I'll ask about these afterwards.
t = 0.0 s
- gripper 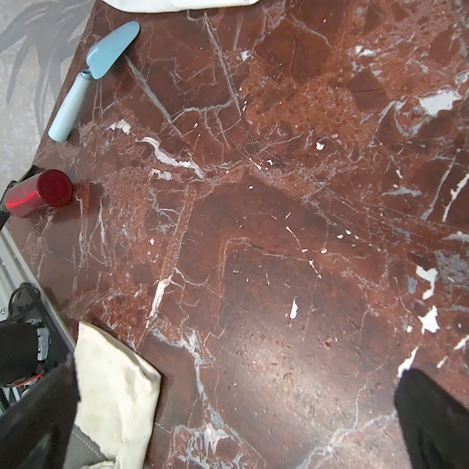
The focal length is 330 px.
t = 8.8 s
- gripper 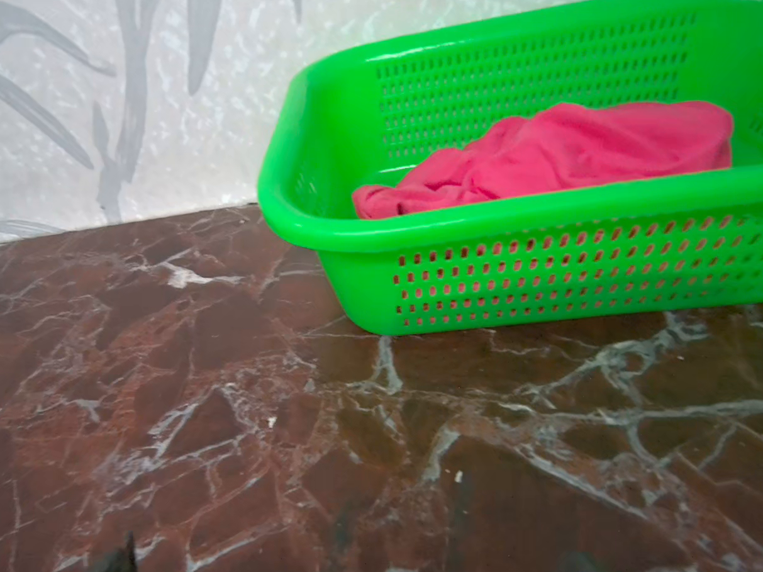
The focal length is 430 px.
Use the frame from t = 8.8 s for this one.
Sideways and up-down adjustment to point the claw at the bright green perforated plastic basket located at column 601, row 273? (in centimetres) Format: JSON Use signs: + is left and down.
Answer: {"left_cm": -13.1, "down_cm": -1.5}
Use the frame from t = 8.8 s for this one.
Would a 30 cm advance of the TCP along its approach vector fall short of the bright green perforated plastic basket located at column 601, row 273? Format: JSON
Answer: {"answer": false}
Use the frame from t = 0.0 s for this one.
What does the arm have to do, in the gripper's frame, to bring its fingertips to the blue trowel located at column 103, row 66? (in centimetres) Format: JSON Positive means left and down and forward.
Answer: {"left_cm": 16.5, "down_cm": -3.8, "forward_cm": 39.4}
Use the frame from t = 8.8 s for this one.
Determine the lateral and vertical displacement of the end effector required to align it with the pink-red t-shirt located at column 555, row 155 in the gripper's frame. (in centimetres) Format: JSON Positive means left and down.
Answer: {"left_cm": -13.8, "down_cm": -5.7}
